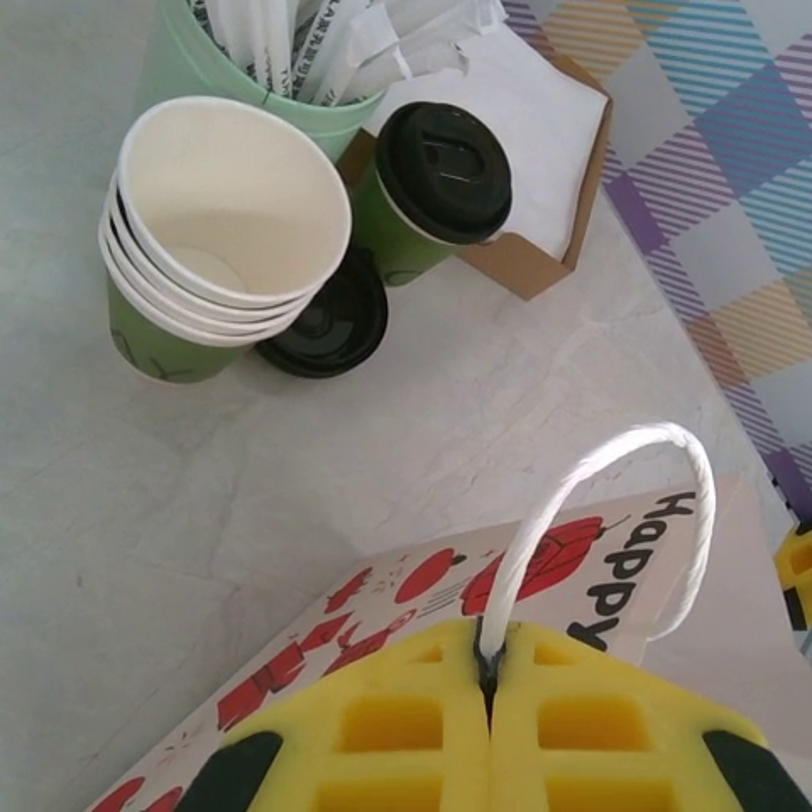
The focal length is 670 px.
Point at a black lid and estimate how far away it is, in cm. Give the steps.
Position in the image: (445, 170)
Edge pixels: (390, 116), (499, 225)
Size in pixels = √((499 - 390)² + (225 - 116)²) = 154 px
Actual size ≈ 8.6 cm
Distance from the camera = focal length × actual size / size in pixels = 670 × 8.6 / 154 = 37.4 cm
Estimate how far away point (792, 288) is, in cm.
65.0
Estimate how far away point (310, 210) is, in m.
0.290
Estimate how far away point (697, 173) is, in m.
0.659
